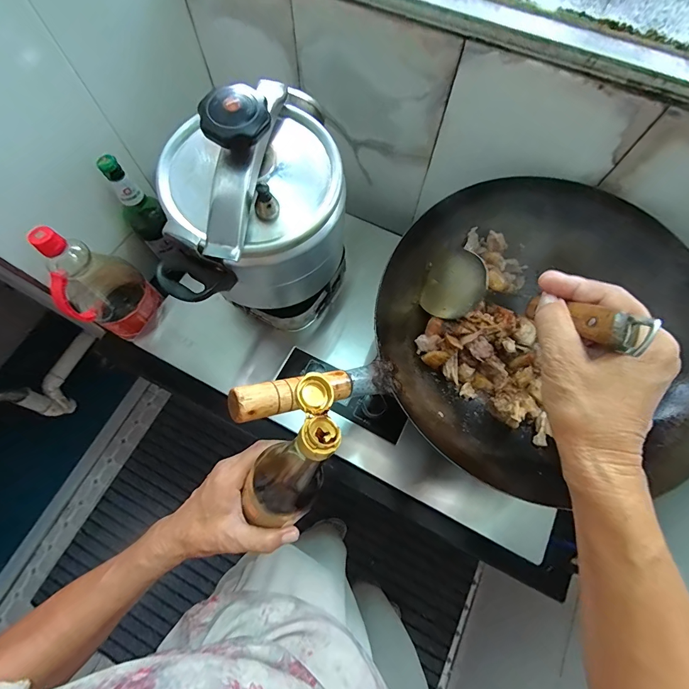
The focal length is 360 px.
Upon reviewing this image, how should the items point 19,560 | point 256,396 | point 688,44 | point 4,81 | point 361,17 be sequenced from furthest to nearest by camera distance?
point 19,560
point 4,81
point 361,17
point 688,44
point 256,396

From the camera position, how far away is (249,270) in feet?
1.57

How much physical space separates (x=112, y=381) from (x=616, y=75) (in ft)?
4.84

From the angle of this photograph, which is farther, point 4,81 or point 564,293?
point 4,81

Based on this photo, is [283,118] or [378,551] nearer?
[283,118]

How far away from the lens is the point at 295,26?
1.734 ft

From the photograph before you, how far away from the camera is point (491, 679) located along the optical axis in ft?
3.26

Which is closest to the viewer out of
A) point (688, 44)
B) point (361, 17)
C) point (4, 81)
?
point (688, 44)

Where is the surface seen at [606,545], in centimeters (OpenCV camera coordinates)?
(15.4, 11.9, 21.3)

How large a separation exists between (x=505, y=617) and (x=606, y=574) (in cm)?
111.7

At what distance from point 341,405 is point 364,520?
83.3 cm

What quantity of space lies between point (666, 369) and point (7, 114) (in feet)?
2.95

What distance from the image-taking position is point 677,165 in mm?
451

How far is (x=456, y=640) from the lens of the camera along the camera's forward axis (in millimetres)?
1112

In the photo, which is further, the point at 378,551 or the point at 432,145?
the point at 378,551

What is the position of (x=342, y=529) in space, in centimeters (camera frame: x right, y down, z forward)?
(-0.7, 59.6, 116.7)

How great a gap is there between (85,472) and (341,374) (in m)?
1.30

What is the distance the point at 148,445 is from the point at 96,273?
0.89 m

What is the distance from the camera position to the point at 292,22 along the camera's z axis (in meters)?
0.53

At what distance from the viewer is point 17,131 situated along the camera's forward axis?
1.995ft

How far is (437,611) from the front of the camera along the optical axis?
1161 mm

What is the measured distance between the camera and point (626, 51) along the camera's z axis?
425mm

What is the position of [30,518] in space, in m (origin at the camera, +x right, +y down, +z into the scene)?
(-1.200, 0.664, 1.380)
